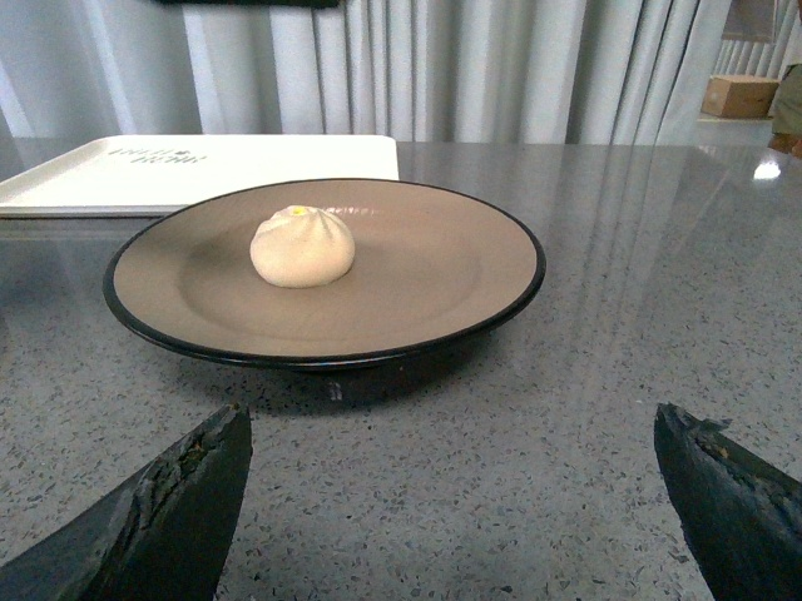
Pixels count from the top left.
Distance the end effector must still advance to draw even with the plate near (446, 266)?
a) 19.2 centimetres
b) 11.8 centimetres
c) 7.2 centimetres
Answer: a
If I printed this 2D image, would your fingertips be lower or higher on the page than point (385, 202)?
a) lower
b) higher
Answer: a
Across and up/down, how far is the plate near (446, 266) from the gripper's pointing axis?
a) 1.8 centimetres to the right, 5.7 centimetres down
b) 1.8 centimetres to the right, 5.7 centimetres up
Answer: a
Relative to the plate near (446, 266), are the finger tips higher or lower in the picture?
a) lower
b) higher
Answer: a
